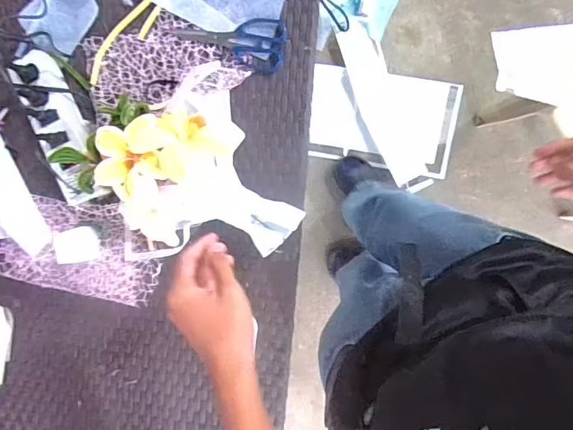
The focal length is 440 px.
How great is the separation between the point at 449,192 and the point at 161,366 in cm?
110.0

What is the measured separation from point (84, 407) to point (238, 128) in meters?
0.528

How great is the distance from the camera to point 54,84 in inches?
29.74

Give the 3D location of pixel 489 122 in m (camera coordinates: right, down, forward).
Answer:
(0.661, -0.301, 1.442)

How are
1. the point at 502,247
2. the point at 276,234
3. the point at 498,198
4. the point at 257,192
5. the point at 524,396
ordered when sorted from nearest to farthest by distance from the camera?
the point at 524,396, the point at 502,247, the point at 276,234, the point at 257,192, the point at 498,198

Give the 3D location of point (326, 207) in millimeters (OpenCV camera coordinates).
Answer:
(133, -26, 1471)

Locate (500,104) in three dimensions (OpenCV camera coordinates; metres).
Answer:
(0.692, -0.356, 1.429)

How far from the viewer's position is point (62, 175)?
2.307 feet

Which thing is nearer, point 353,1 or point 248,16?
point 248,16

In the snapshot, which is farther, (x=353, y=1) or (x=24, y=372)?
(x=353, y=1)

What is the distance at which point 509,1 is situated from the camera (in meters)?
1.558

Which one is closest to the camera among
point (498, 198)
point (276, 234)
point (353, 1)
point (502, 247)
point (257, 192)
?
point (502, 247)

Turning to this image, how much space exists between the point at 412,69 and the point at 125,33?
106.1 cm

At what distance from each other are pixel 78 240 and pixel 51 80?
0.927ft

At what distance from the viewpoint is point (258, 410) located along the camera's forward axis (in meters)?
0.382

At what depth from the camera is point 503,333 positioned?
33.2cm

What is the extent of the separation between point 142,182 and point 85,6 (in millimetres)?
410

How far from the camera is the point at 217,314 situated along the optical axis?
16.05 inches

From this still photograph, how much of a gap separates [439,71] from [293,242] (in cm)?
109.4

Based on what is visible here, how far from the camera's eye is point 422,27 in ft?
5.164

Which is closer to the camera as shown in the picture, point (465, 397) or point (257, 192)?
point (465, 397)

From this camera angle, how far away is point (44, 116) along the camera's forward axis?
0.723 meters

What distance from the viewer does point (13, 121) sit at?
79.6 cm
